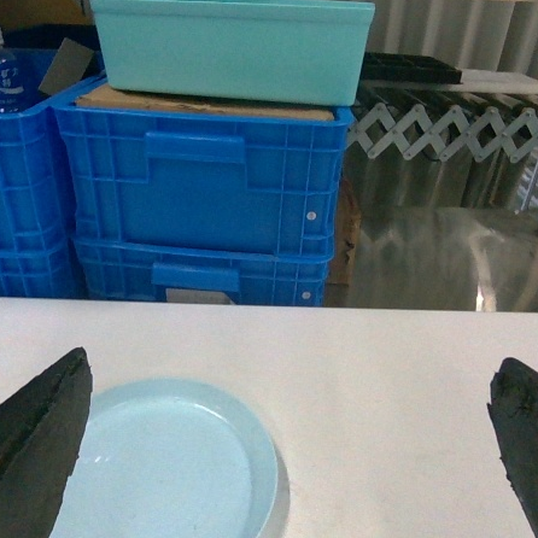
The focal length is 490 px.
The hand-frame displacement from the fingertips to the tray at (x=174, y=458) is 6.8 cm left, 25.4 cm down and 17.0 cm forward.
